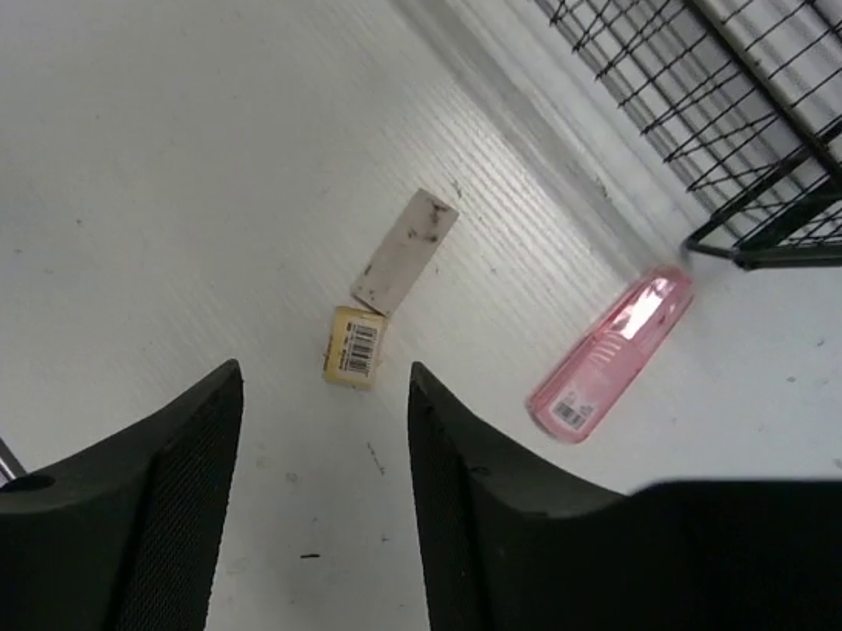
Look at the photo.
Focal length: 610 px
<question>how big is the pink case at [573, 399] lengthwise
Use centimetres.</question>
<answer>approx. 9 centimetres</answer>
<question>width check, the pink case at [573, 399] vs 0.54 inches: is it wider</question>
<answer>yep</answer>
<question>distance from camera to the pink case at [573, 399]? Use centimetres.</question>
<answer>approx. 25 centimetres</answer>
